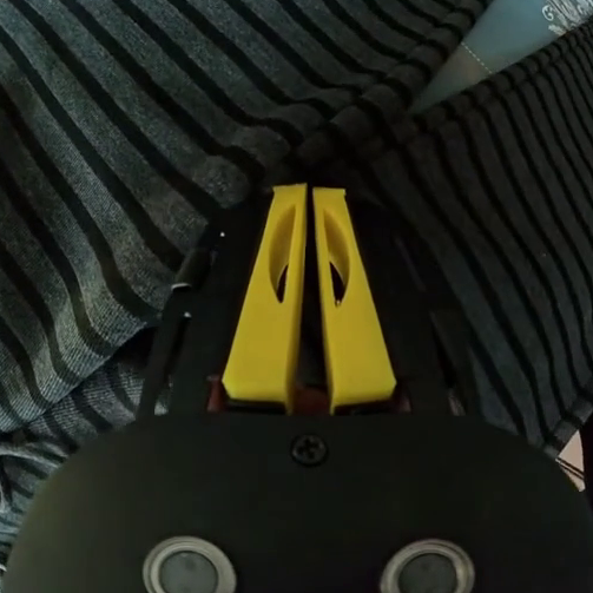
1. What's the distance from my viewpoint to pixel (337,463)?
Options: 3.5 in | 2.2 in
2.2 in
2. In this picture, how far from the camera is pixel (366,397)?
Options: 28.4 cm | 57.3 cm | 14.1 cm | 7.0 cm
7.0 cm
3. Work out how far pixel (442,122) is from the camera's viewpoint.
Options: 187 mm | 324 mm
187 mm
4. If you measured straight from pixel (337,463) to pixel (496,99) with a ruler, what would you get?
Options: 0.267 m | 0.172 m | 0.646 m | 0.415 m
0.267 m
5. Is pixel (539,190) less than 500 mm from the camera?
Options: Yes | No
Yes
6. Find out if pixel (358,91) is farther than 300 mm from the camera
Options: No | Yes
No
